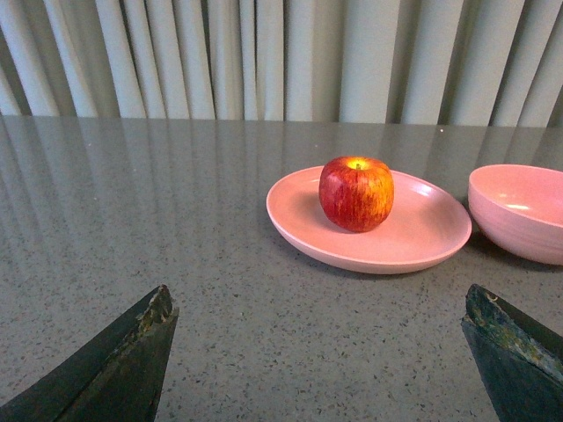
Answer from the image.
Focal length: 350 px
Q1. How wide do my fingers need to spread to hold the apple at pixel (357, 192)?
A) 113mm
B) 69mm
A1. B) 69mm

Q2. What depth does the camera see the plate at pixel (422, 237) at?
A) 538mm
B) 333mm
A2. B) 333mm

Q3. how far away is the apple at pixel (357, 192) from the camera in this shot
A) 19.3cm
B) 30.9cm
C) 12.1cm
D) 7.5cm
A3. B) 30.9cm

